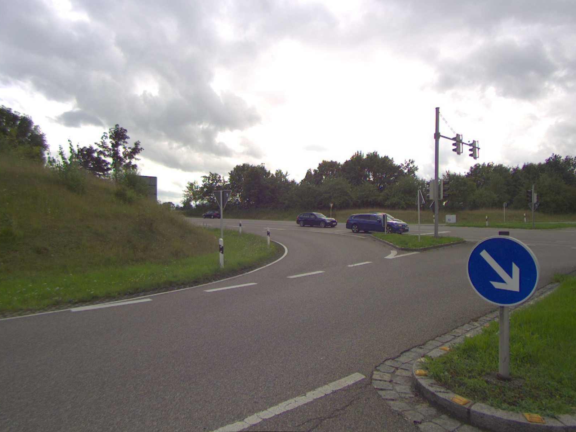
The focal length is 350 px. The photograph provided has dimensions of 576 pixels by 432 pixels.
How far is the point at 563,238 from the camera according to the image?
21498 millimetres

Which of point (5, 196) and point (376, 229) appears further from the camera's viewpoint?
point (376, 229)

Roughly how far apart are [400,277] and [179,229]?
1289 cm

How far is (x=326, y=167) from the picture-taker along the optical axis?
76562 mm

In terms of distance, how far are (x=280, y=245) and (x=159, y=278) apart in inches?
394

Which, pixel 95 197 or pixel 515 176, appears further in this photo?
pixel 515 176

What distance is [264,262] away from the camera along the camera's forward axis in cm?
1322

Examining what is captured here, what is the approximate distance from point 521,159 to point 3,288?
88.0 metres

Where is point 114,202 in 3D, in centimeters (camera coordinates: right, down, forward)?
(-832, -60, 1654)

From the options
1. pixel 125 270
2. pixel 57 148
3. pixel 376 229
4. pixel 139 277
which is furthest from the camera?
pixel 376 229

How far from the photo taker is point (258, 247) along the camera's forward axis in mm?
16967

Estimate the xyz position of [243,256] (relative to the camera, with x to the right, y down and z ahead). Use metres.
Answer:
(-1.72, 1.50, 13.71)

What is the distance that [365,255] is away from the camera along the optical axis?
14.6 meters

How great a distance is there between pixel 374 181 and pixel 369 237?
59956 millimetres

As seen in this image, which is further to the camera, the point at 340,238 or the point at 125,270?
the point at 340,238

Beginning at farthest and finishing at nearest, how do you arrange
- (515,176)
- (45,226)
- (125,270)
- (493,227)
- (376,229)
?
(515,176) > (376,229) > (45,226) > (125,270) > (493,227)

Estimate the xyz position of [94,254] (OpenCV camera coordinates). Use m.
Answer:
(-6.54, 1.25, 11.66)

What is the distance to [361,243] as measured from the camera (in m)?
18.9

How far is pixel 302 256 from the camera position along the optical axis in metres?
14.4

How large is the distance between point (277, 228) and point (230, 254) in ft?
51.2

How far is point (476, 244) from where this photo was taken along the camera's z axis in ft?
11.3

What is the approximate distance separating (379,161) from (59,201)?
68048mm

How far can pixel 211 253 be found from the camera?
16045 mm
